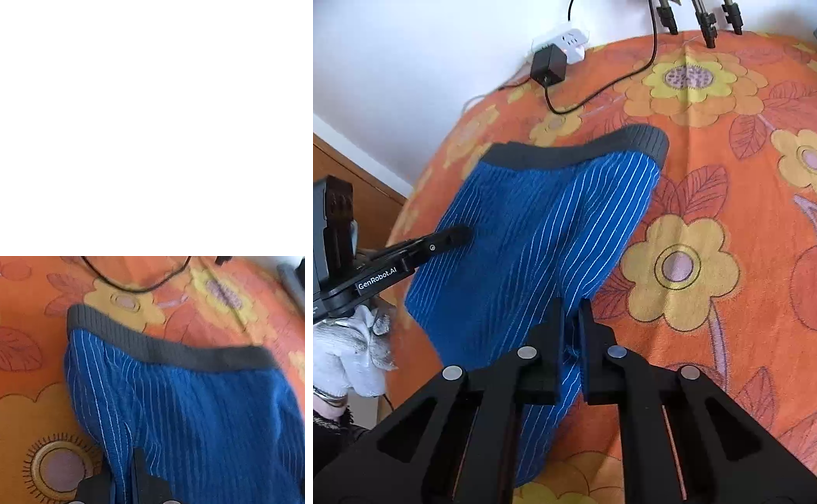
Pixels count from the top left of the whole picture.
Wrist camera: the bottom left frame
<question>Pixel (273, 271) — depth?</question>
<answer>about 527 millimeters</answer>
<question>Pixel (213, 275) — depth?</question>
<answer>about 346 millimeters</answer>
<question>Pixel (137, 434) — depth?</question>
<answer>about 140 millimeters</answer>
<question>Pixel (152, 293) — depth?</question>
<answer>about 252 millimeters</answer>
<question>Pixel (23, 256) — depth?</question>
<answer>about 218 millimeters</answer>
